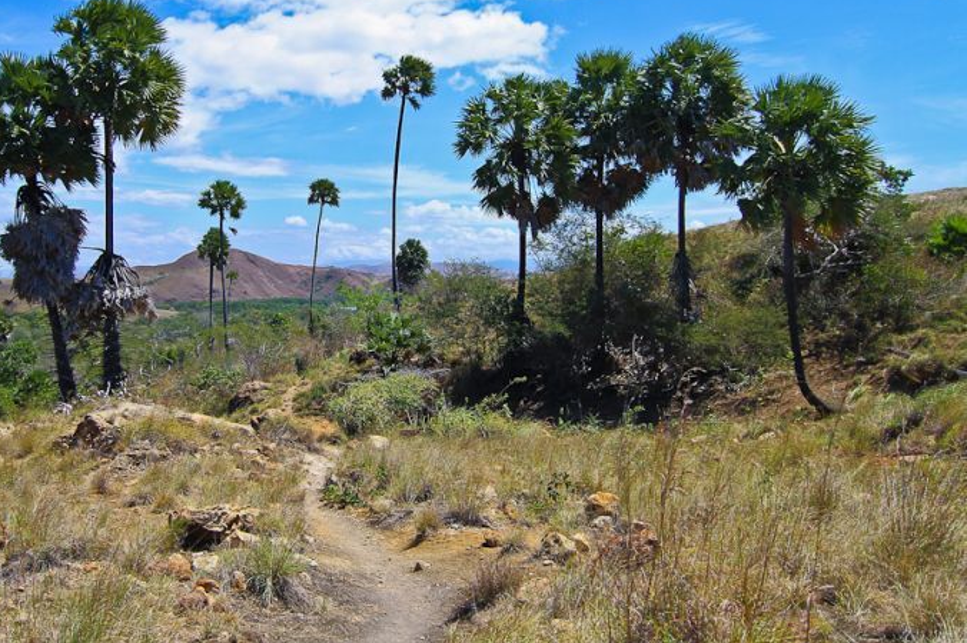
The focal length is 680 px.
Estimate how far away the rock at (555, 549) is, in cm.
583.0
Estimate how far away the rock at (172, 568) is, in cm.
525.0
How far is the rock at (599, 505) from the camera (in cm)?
696.9
